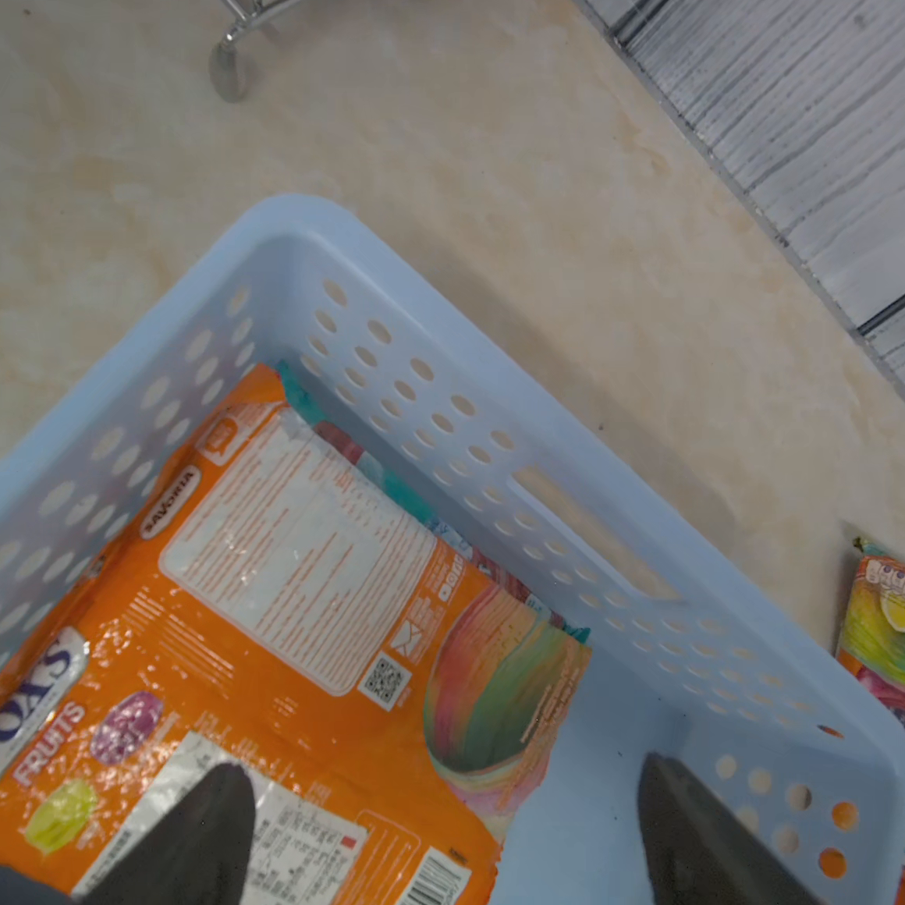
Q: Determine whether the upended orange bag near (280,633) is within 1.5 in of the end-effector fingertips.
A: No.
